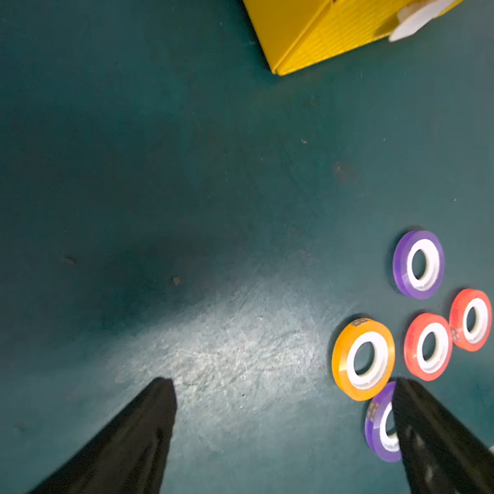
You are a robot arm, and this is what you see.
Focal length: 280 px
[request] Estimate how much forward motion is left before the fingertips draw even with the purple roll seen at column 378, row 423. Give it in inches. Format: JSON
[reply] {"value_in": 2.5}
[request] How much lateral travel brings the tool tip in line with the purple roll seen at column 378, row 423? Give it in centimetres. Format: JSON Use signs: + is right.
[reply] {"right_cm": 6.8}
